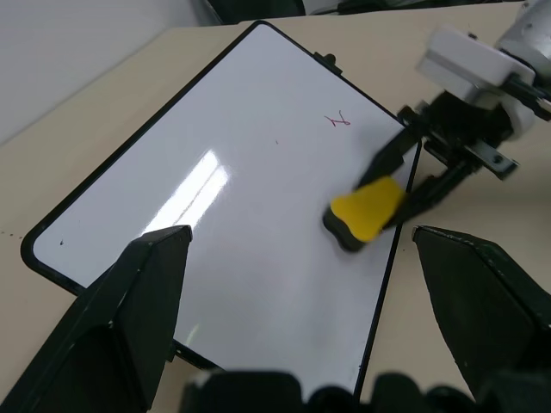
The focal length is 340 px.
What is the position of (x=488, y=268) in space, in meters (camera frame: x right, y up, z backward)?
(0.045, -0.013, -0.070)

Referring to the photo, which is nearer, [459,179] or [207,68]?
[459,179]

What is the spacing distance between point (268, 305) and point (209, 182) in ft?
0.277

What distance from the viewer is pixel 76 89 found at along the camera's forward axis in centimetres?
60.8

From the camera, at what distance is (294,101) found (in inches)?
11.12

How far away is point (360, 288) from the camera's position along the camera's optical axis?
22.7 cm

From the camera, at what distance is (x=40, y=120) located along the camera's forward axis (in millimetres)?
575

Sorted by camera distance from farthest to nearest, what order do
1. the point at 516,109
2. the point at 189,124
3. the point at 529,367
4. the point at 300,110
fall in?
the point at 300,110, the point at 189,124, the point at 516,109, the point at 529,367

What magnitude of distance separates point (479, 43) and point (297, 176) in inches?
5.23

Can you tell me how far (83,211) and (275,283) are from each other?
11.3 cm

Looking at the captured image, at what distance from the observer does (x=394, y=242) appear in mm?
259

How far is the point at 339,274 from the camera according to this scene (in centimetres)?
22.5

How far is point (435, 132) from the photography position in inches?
8.68

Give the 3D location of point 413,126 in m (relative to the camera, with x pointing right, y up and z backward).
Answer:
(0.096, 0.057, -0.231)

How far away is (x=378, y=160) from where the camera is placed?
9.63 inches

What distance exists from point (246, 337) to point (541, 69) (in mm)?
212

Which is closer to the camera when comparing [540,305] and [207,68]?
[540,305]

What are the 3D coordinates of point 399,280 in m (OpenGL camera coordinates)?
(0.089, -0.052, -0.242)

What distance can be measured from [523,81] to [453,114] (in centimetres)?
5.0

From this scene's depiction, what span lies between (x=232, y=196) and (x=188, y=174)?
31 mm

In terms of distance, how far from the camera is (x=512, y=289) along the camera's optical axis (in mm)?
64

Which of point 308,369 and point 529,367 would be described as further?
point 308,369

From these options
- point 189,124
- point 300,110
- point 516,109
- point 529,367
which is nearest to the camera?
point 529,367
